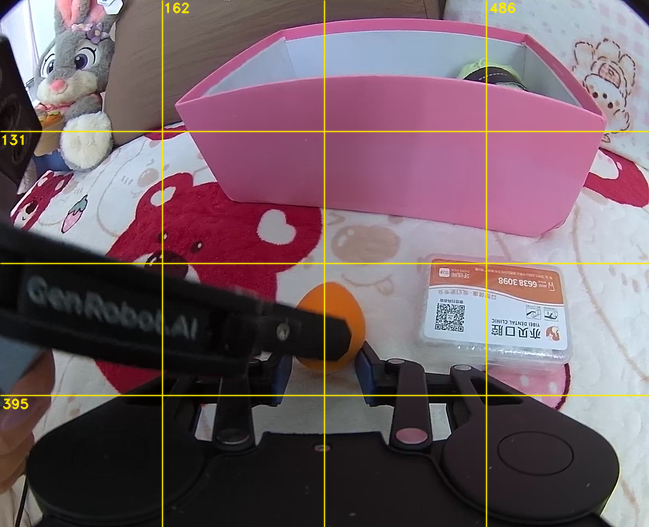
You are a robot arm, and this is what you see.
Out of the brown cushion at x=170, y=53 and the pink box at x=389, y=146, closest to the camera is the pink box.
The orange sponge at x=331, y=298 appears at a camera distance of 14cm.
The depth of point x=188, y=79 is 35cm.
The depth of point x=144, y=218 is 29cm.
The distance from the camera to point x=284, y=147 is 19cm.
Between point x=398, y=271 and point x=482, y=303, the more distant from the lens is point x=398, y=271.
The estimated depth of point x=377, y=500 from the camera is 4cm.
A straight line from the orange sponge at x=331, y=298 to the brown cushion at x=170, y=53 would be 47cm long.
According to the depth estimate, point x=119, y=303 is 5cm from the camera.
